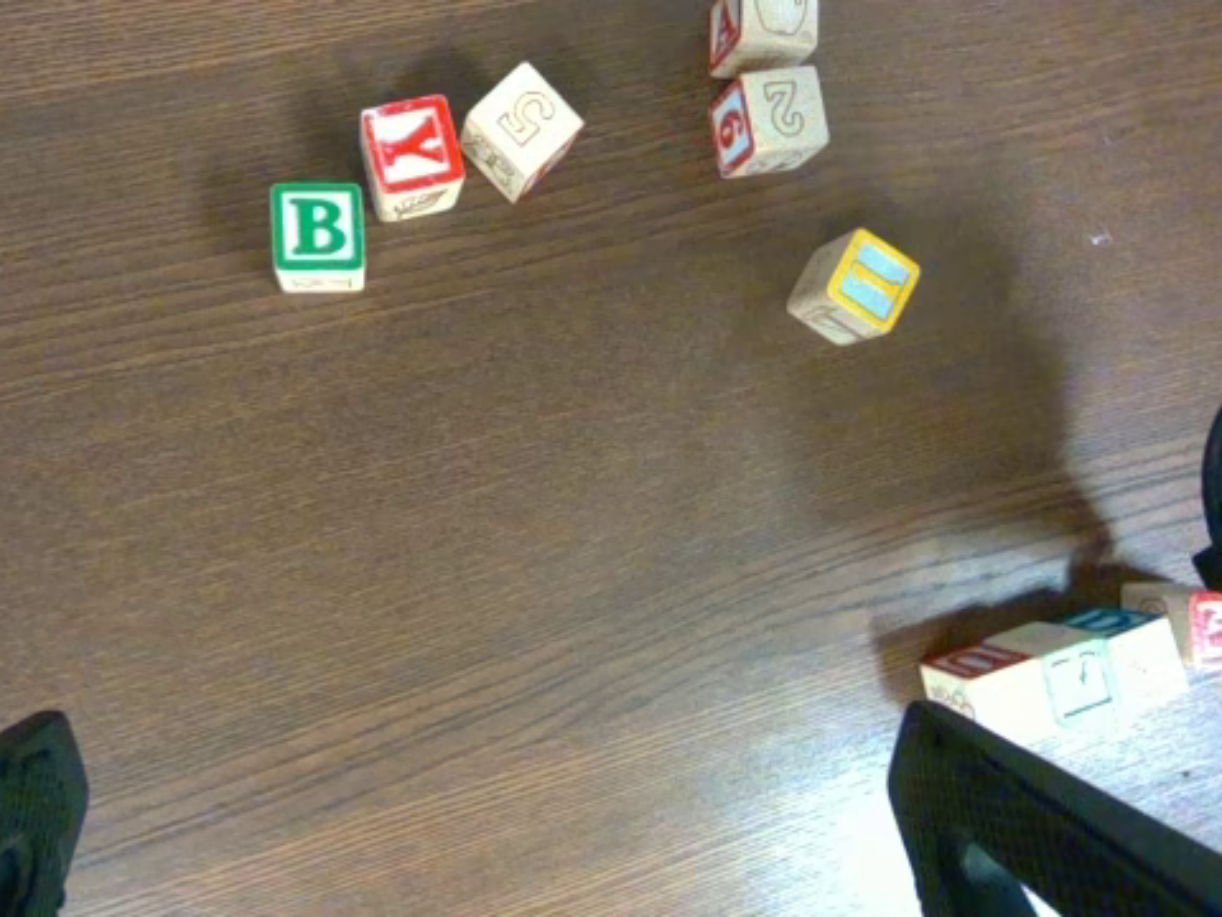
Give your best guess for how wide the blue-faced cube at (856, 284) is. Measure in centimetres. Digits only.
4.0
